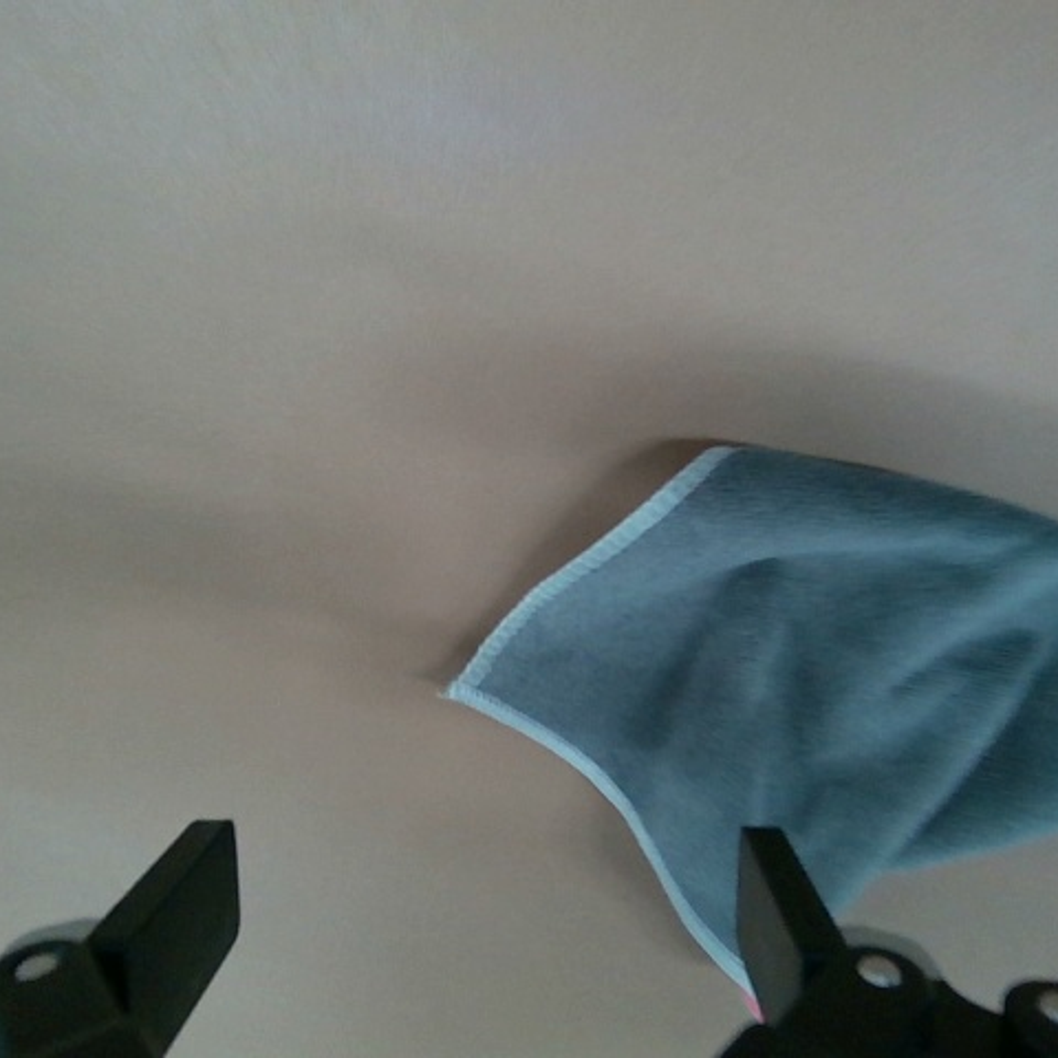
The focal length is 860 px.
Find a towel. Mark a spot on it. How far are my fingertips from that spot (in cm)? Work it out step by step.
Where the fingertips would meet: pixel (496, 843), depth ≈ 16.4 cm
Towel: pixel (898, 673), depth ≈ 27.1 cm
Forward = object depth - fingertip depth = 27.1 - 16.4 = 10.7 cm
Right of the fingertips ≈ 12.1 cm
Down from the fingertips ≈ -1.5 cm
Distance = sqrt(forward^2 + right^2 + down^2) = sqrt(10.7^2 + 12.1^2 + (-1.5)^2) = 16.2 cm
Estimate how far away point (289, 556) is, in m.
0.266
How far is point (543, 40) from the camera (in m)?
0.216
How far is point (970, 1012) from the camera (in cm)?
10.3
